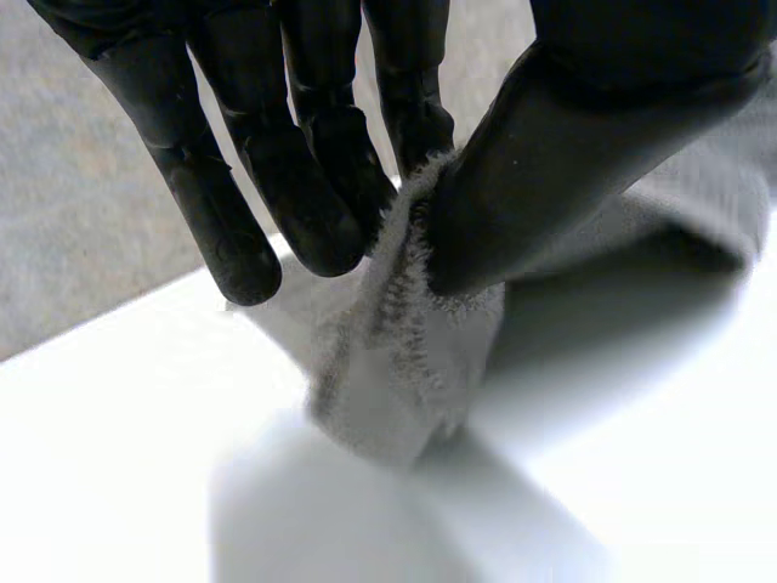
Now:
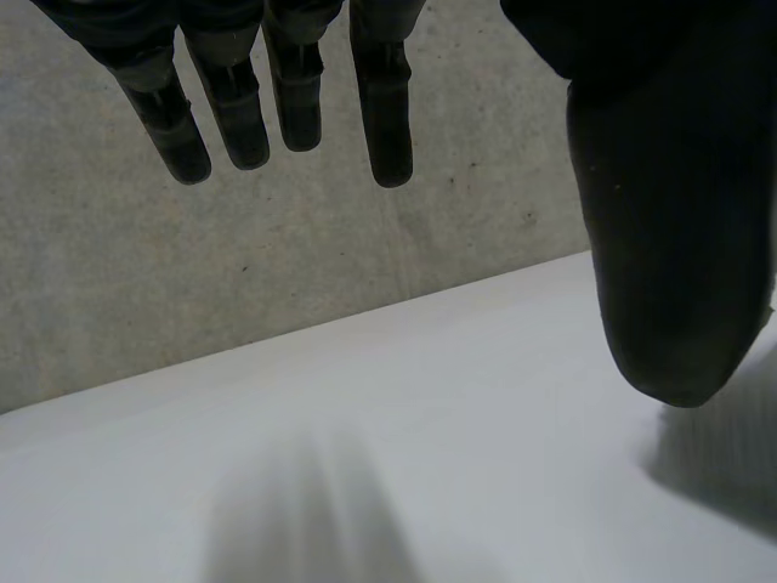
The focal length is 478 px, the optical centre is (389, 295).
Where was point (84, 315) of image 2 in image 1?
[23, 251]
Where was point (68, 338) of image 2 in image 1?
[10, 282]
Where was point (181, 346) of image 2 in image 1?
[153, 270]
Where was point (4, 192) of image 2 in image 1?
out of view
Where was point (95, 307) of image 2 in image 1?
[35, 239]
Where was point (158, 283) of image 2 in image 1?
[108, 199]
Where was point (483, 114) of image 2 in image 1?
out of view
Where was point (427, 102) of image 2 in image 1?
out of view
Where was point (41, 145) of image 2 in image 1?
out of view
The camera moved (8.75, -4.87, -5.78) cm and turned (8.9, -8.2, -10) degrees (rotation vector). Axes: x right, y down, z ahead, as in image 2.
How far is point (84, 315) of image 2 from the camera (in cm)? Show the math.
Match in image 1: (23, 251)
Lens distortion: small
With the camera's turn undone = (23, 251) rotated by (-8.9, 8.2, 10) degrees = (130, 275)
Disparity in x = 130 − 84 = 46 px
Pixels from centre = 130 − 389 = -259 px
Depth = (focal length × move right − pixels from centre × move ahead) ÷ disparity = (478 × 8.75 − (-259) × (-5.78)) ÷ 46 = (4182.5 − 1497.02) ÷ 46 = 2685.48 ÷ 46 = 58.4 cm
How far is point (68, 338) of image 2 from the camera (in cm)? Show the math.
Match in image 1: (10, 282)
Lens distortion: small
With the camera's turn undone = (10, 282) rotated by (-8.9, 8.2, 10) degrees = (112, 300)
Disparity in x = 112 − 68 = 44 px
Pixels from centre = 112 − 389 = -277 px
Depth = (focal length × move right − pixels from centre × move ahead) ÷ disparity = (478 × 8.75 − (-277) × (-5.78)) ÷ 44 = (4182.5 − 1601.06) ÷ 44 = 2581.44 ÷ 44 = 58.7 cm
